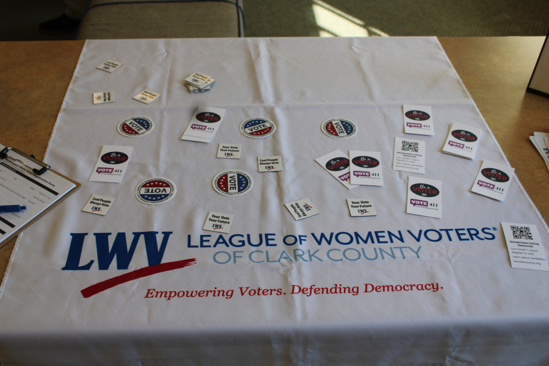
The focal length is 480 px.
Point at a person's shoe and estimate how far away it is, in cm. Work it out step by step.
Pixel: (59, 25)
Endpoints: (38, 28), (79, 22)
Apparent size = √((79 - 38)² + (28 - 22)²) = 41 px
Actual size ≈ 14.7 cm
Distance from the camera = focal length · actual size / apparent size = 480 · 14.7 / 41 = 172.1 cm
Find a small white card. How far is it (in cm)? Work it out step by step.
Pixel: (493, 180)
Endpoints: (471, 191), (513, 168)
Apparent size = √((513 - 471)² + (191 - 168)²) = 48 px
Actual size ≈ 7.2 cm
Distance from the camera = focal length · actual size / apparent size = 480 · 7.2 / 48 = 72.0 cm
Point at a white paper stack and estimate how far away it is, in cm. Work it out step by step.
Pixel: (204, 124)
Endpoints: (188, 139), (220, 108)
Apparent size = √((220 - 188)² + (139 - 108)²) = 45 px
Actual size ≈ 7.5 cm
Distance from the camera = focal length · actual size / apparent size = 480 · 7.5 / 45 = 80.0 cm
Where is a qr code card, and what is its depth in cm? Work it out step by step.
Pixel: (409, 155)
Endpoints: (398, 137), (420, 173)
Apparent size = √((420 - 398)² + (173 - 137)²) = 42 px
Actual size ≈ 6.7 cm
Distance from the camera = focal length · actual size / apparent size = 480 · 6.7 / 42 = 76.6 cm
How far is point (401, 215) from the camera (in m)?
0.686
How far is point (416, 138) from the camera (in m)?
0.791
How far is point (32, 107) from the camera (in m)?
0.836
